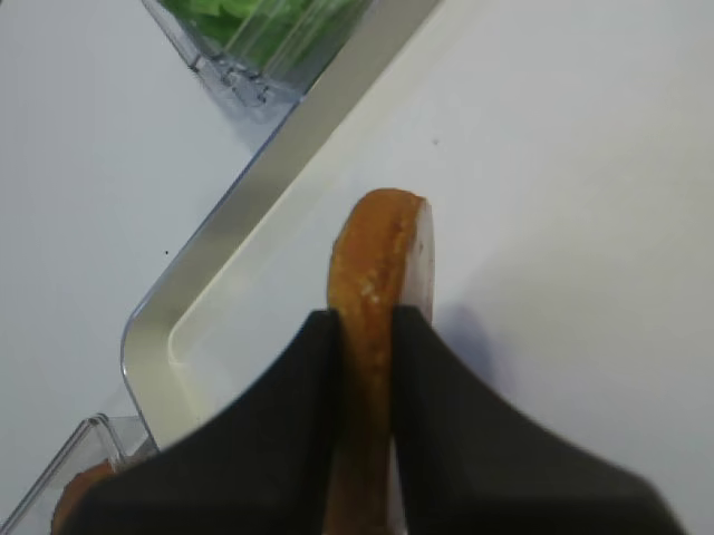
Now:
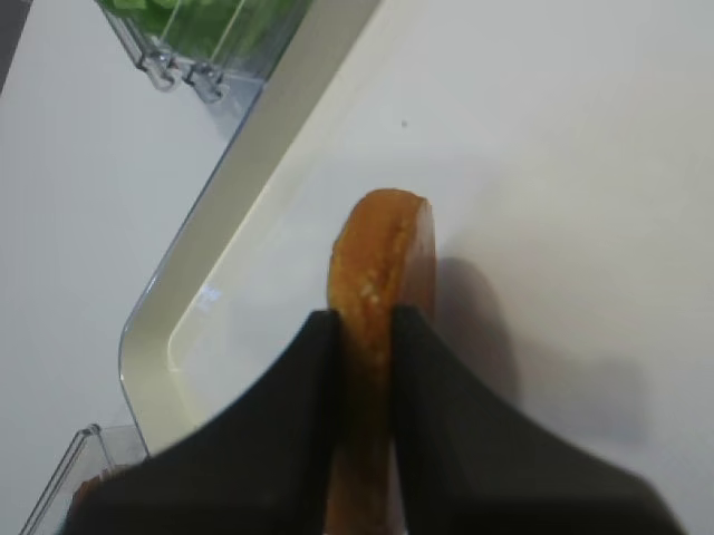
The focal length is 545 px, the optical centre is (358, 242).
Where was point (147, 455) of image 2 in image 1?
[155, 447]
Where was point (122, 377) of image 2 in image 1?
[124, 370]
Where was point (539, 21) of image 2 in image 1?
[563, 63]
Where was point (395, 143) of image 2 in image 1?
[425, 156]
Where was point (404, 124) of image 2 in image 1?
[434, 140]
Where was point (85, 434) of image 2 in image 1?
[90, 423]
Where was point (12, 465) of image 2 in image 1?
out of view
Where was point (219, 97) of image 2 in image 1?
[263, 103]
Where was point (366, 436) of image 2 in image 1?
moved
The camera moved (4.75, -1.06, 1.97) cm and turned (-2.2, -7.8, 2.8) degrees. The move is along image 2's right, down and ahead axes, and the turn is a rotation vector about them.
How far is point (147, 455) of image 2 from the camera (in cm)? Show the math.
Same point in image 1: (155, 447)
Lens distortion: small
Corrected for the turn = (155, 447) rotated by (2.2, 7.8, -2.8) degrees = (247, 423)
Shift in x = 247 − 147 = 100 px
Pixels from centre = 247 − 358 = -111 px
Depth = (focal length × move right − pixels from centre × move ahead) ÷ shift = (545 × 4.75 − (-111) × 1.97) ÷ 100 = (2588.75 − (-218.67)) ÷ 100 = 2807.42 ÷ 100 = 28.1 cm
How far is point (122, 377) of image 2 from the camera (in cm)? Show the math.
Same point in image 1: (124, 370)
Lens distortion: small
Corrected for the turn = (124, 370) rotated by (2.2, 7.8, -2.8) degrees = (215, 352)
Shift in x = 215 − 122 = 93 px
Pixels from centre = 215 − 358 = -143 px
Depth = (focal length × move right − pixels from centre × move ahead) ÷ shift = (545 × 4.75 − (-143) × 1.97) ÷ 93 = (2588.75 − (-281.71)) ÷ 93 = 2870.46 ÷ 93 = 30.9 cm
